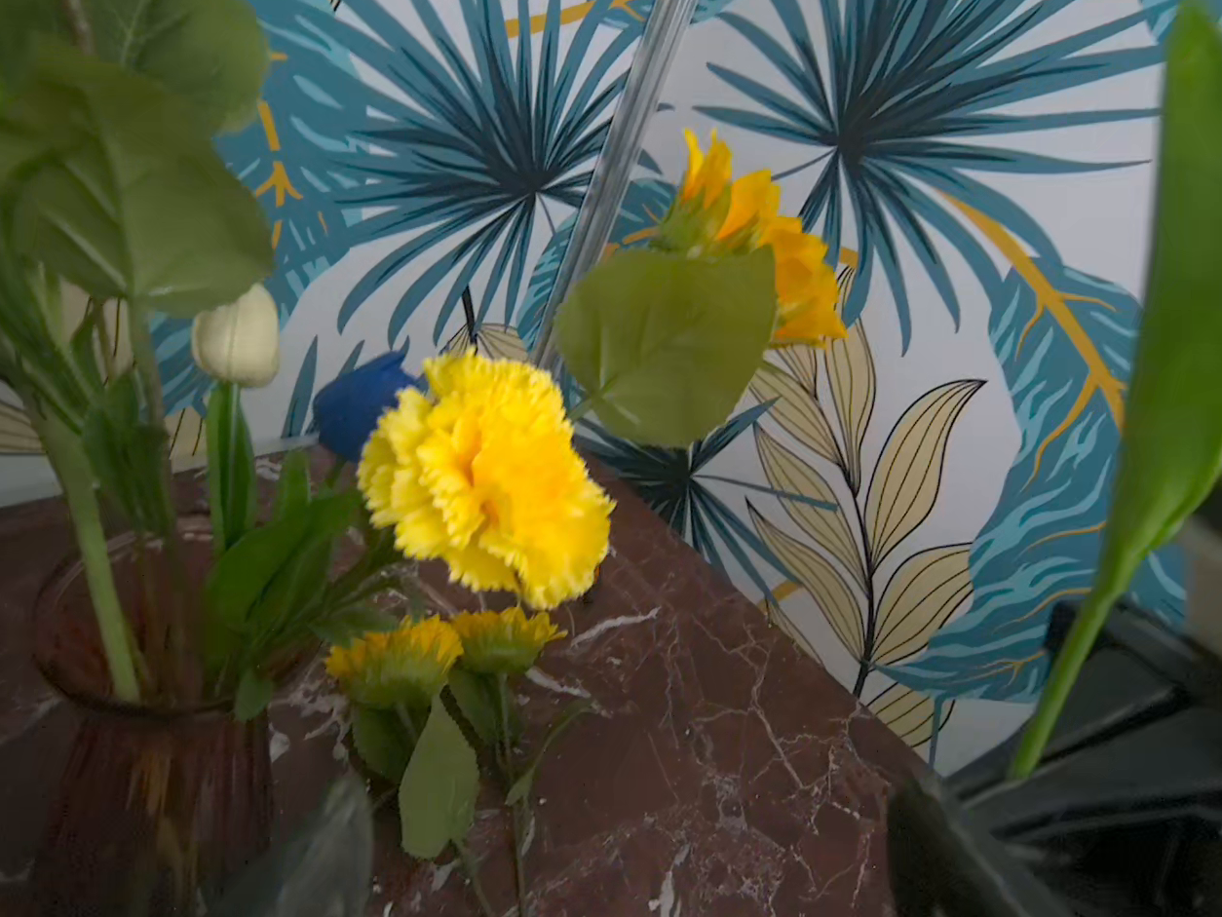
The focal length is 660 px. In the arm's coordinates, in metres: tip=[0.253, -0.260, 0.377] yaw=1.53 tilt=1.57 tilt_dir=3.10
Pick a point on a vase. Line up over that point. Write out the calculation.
Vase: pixel (159, 823)
Going straight down, the gripper lands: below the image
Offset right in the image ≈ -0.109 m
Offset up in the image ≈ 0.112 m
Image right, in the arm's axes = (cos(yaw), sin(yaw)) = (cos(1.53), sin(1.53)) = (0.041, 0.999)
Image up, in the arm's axes = (-sin(yaw), cos(yaw)) = (-0.999, 0.041)
Move = offset right × image right + offset up × image up = -0.109 × (0.041, 0.999) + 0.112 × (-0.999, 0.041) = (-0.116, -0.104) m
Goal = tip + move = (0.253, -0.260) + (-0.116, -0.104) = (0.137, -0.364) m
Distance to move = √((-0.116)² + (-0.104)²) = 0.156 m
Lined up before moving (within 0.02 m)? 0.156 ≥ 0.02, so no
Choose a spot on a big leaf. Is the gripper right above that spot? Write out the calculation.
Big leaf: pixel (100, 166)
Going straight down, the gripper lands: below the image
Offset right in the image ≈ -0.151 m
Offset up in the image ≈ 0.115 m
Image right, in the arm's axes = (cos(yaw), sin(yaw)) = (cos(1.53), sin(1.53)) = (0.041, 0.999)
Image up, in the arm's axes = (-sin(yaw), cos(yaw)) = (-0.999, 0.041)
Move = offset right × image right + offset up × image up = -0.151 × (0.041, 0.999) + 0.115 × (-0.999, 0.041) = (-0.121, -0.146) m
Goal = tip + move = (0.253, -0.260) + (-0.121, -0.146) = (0.132, -0.406) m
Distance to move = √((-0.121)² + (-0.146)²) = 0.190 m
Lined up (within 0.02 m)? 0.190 ≥ 0.02, so no
